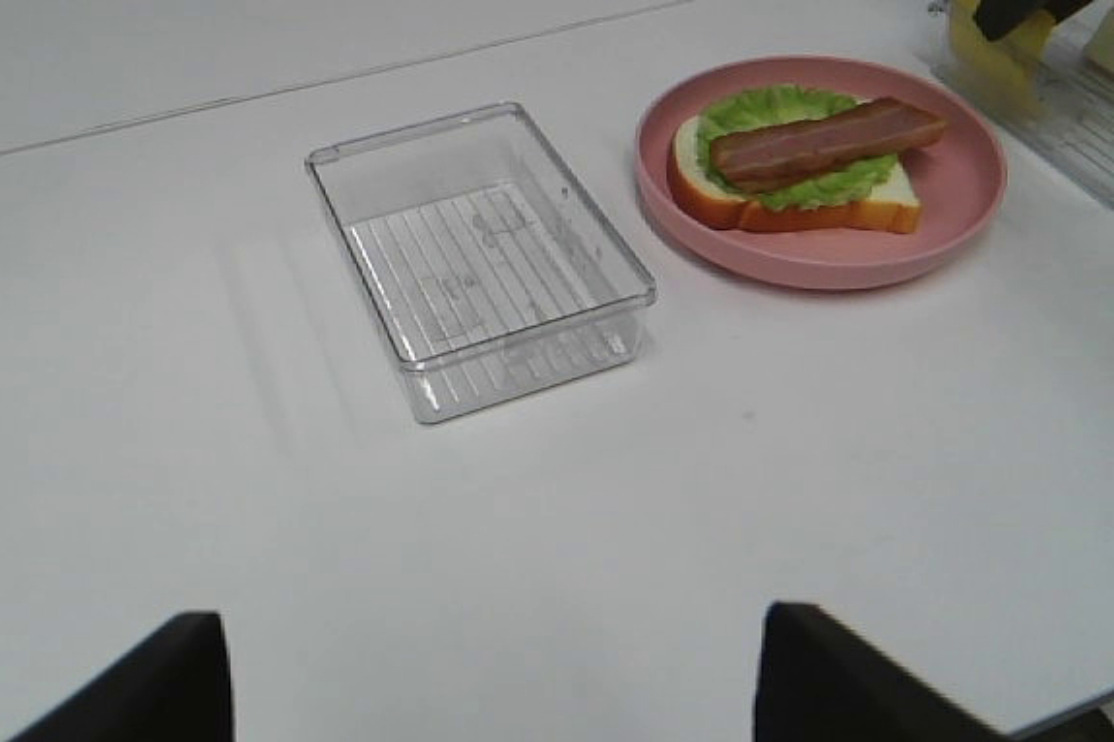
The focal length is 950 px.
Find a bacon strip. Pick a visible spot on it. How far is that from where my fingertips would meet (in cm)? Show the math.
Where the fingertips would meet: pixel (489, 674), depth ≈ 12.1 cm
Bacon strip: pixel (772, 155), depth ≈ 55.0 cm
Ahead = object depth - fingertip depth = 55.0 - 12.1 = 42.9 cm
Right of the fingertips ≈ 16.1 cm
Down from the fingertips ≈ -18.4 cm
Distance = √(ahead² + right² + down²) = √(42.9² + 16.1² + (-18.4)²) = 49.4 cm
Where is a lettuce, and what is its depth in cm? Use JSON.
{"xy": [772, 105], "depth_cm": 59.6}
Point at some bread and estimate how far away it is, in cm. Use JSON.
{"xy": [892, 208], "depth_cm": 54.0}
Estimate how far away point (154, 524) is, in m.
0.441
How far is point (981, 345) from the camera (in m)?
0.496
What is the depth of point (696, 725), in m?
0.368
